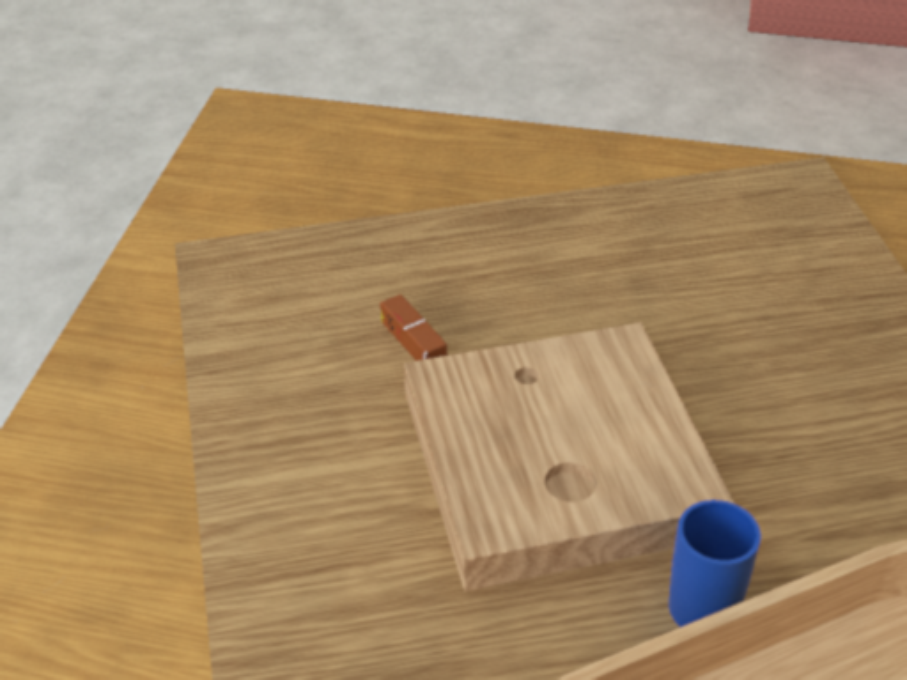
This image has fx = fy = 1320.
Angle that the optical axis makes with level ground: 43 deg
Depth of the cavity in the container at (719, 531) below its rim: 55 millimeters
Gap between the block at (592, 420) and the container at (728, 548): 20 millimeters
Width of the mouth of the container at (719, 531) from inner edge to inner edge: 34 millimeters
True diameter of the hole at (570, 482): 27 millimeters
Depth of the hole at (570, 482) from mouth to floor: 8 millimeters
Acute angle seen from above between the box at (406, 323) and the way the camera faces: 32 deg
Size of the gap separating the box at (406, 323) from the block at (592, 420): 13 millimeters
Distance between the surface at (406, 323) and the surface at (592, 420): 137 millimeters
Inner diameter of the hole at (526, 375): 14 millimeters
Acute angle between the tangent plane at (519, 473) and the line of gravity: 90 deg
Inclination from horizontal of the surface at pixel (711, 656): 90 deg
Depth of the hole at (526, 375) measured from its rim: 6 millimeters
